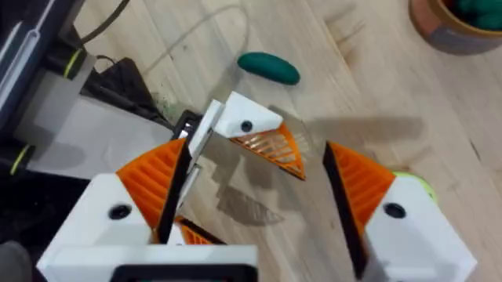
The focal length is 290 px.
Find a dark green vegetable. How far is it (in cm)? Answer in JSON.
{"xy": [259, 63], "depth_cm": 39.2}
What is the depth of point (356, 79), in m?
0.395
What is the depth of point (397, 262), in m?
0.096
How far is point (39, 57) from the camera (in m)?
0.150
